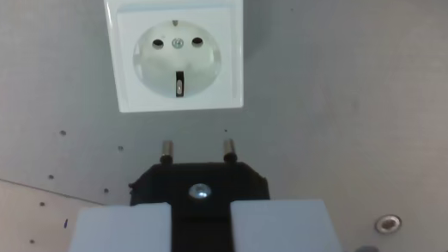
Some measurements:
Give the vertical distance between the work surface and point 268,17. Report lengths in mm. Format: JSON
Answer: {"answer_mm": 0}
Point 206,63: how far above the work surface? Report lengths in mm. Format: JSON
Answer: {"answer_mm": 37}
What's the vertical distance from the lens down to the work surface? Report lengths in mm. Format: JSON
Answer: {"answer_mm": 258}
